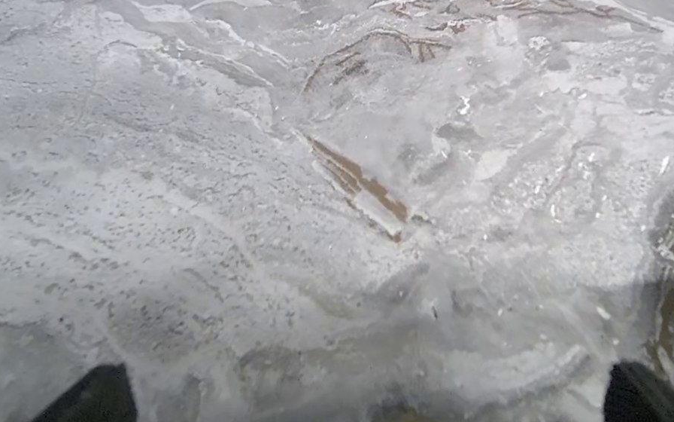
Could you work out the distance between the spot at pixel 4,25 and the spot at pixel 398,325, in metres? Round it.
0.22 m
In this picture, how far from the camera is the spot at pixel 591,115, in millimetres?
187 mm
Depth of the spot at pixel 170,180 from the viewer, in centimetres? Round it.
19 cm
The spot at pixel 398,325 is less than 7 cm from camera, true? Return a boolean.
False
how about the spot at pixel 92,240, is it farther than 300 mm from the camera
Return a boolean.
False
